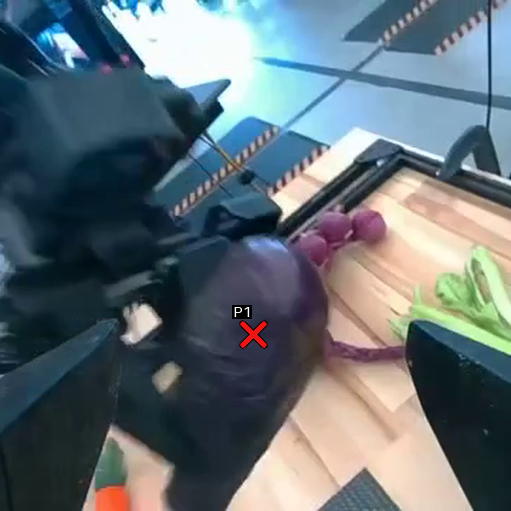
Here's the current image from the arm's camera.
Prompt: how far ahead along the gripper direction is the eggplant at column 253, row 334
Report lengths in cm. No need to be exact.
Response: 5 cm

